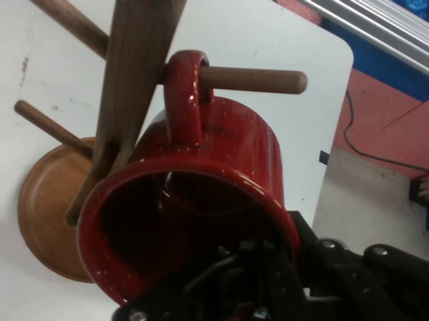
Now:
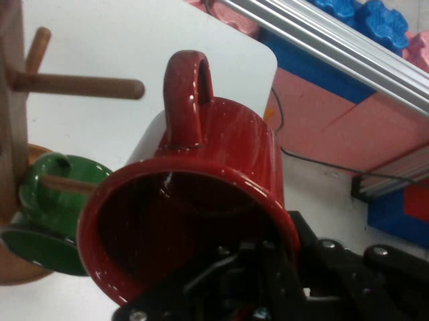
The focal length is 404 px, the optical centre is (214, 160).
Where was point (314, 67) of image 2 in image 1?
[380, 63]
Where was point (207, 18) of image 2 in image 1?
[281, 9]
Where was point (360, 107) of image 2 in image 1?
[426, 105]
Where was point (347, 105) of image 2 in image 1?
[413, 103]
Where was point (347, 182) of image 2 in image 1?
[406, 185]
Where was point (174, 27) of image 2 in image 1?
[248, 20]
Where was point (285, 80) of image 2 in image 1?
hidden
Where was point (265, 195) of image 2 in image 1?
moved
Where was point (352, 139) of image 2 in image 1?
[415, 139]
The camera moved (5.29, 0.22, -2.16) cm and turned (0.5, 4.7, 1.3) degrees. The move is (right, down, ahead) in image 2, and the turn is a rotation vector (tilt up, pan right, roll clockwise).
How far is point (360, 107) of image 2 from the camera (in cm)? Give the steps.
Same point in image 1: (426, 105)
Lens distortion: small
Corrected for the turn = (426, 105) rotated by (-0.5, -4.7, -1.3) degrees = (384, 106)
Disparity in x = 384 - 360 = 24 px
Pixels from centre = 384 - 214 = 170 px
Depth = (focal length × move right - pixels from centre × move ahead) / disparity = (404 × 5.29 - 170 × (-2.16)) / 24 = (2137.16 - (-367.2)) / 24 = 2504.36 / 24 = 104.3 cm
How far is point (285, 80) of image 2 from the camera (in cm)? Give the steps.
Same point in image 1: hidden, so can't triangulate
Estimated depth ≈ 100.9 cm
